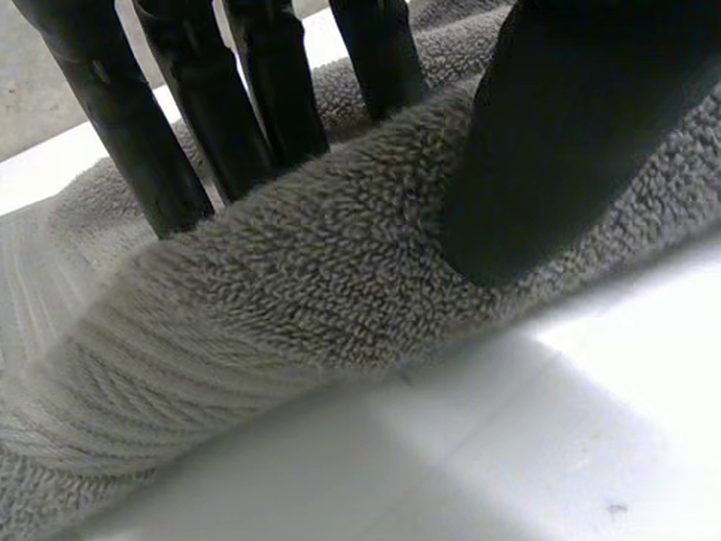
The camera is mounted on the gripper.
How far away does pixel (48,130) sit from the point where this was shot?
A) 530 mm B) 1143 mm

A

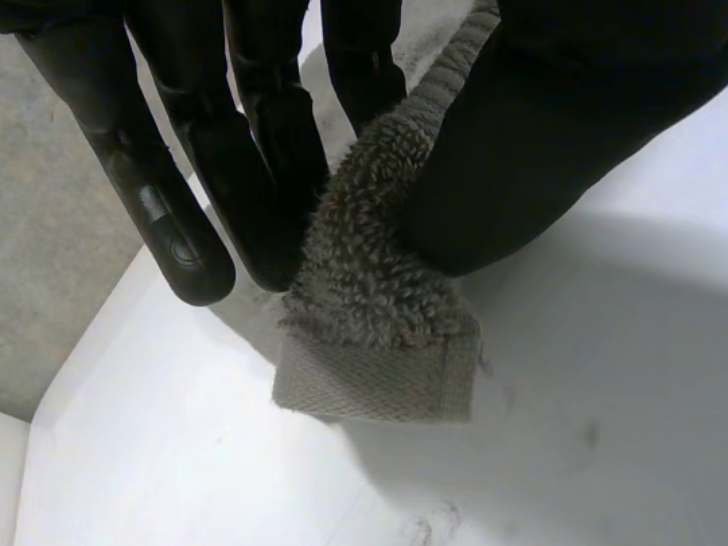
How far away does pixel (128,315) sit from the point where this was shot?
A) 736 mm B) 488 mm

B

